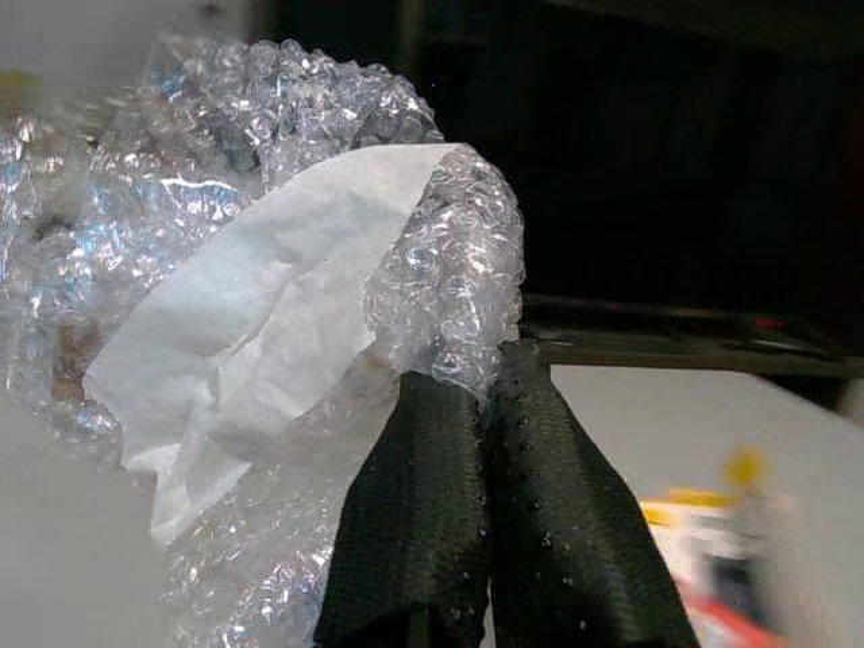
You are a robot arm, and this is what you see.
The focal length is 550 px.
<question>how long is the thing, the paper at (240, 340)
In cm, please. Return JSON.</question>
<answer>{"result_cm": 10.4}</answer>
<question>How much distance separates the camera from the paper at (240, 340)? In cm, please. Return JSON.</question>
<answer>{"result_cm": 11.7}</answer>
